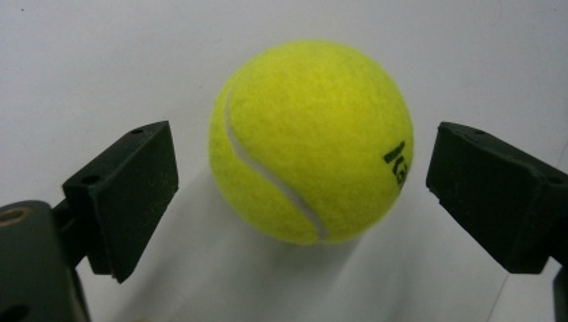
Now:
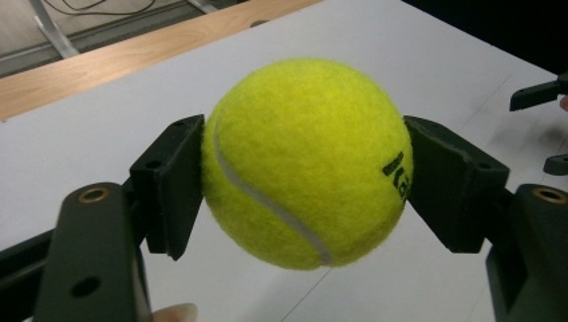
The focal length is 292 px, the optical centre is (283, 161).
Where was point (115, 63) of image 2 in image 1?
out of view
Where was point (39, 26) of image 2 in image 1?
out of view
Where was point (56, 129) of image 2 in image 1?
out of view
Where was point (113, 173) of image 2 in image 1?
out of view
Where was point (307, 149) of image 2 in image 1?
moved
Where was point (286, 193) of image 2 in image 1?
moved
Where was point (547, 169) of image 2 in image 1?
out of view
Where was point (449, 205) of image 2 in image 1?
on the gripper
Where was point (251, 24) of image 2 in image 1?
out of view
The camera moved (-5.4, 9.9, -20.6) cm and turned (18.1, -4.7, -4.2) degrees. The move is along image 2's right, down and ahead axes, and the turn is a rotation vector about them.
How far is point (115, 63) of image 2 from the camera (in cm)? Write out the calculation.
Same point in image 1: out of view, so can't triangulate
Depth ≈ 37.7 cm
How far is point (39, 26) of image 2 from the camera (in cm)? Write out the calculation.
Same point in image 1: out of view, so can't triangulate
Depth ≈ 146.8 cm
